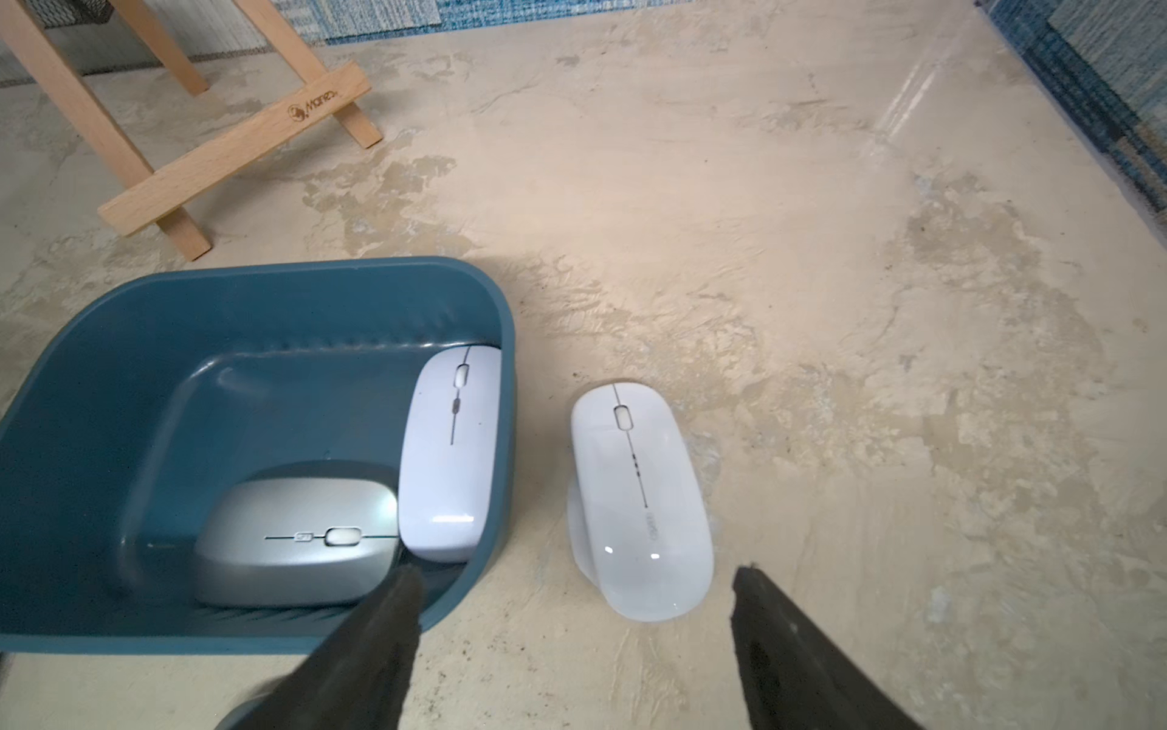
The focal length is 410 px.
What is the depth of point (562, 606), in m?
0.20
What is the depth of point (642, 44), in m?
0.39
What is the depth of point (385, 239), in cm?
31.3
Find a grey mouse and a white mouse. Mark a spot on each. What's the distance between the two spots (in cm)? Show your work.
Grey mouse: at (297, 541), depth: about 19.9 cm
White mouse: at (638, 523), depth: about 18.8 cm
Gap across the image: about 16.5 cm
Depth gap = 19.9 - 18.8 = 1.1 cm
Straight-line distance = sqrt(gap across the image^2 + depth gap^2) = sqrt(16.5^2 + 1.1^2) = 16.5 cm
